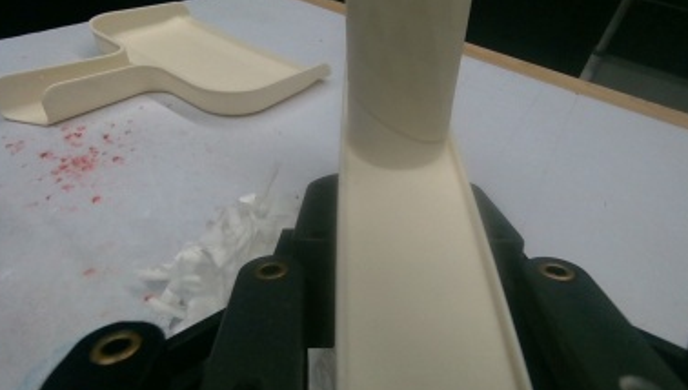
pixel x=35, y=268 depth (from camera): 16.2 centimetres
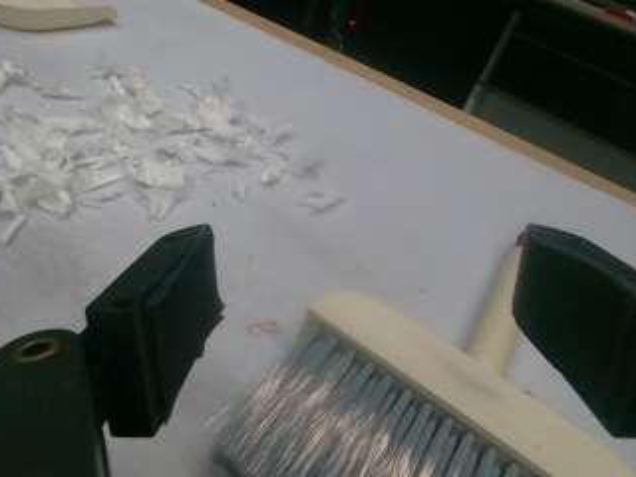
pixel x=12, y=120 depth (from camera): 27.5 centimetres
